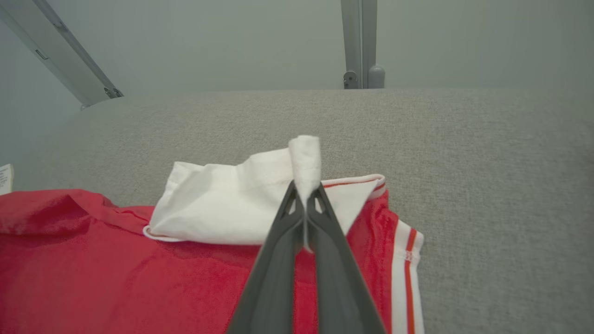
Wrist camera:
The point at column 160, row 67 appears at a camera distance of 30.7 inches.
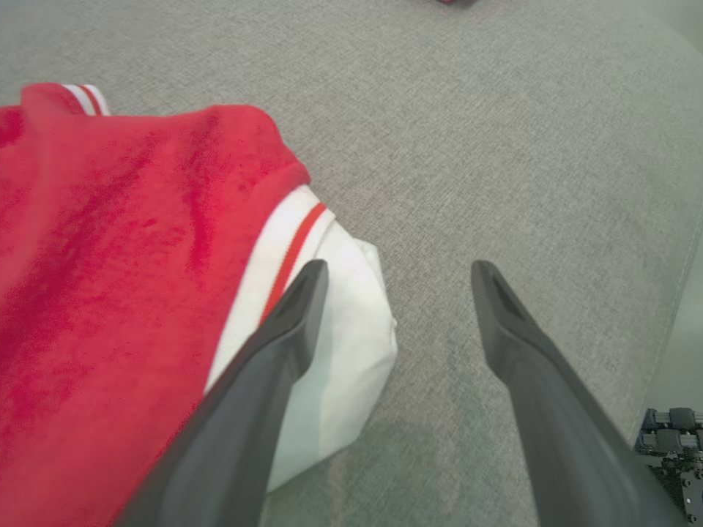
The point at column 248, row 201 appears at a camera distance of 4.6 inches.
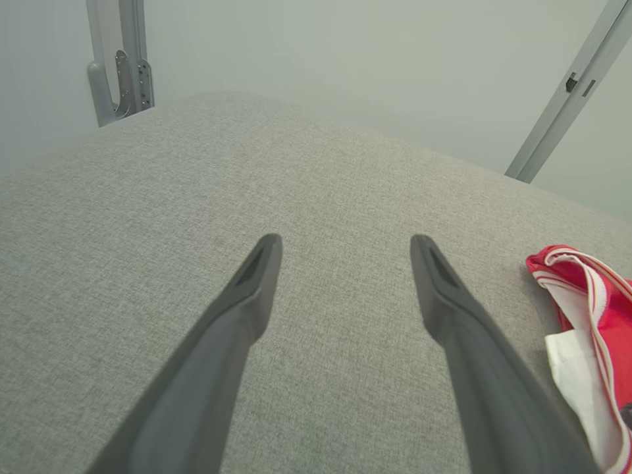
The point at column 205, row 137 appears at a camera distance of 13.6 inches.
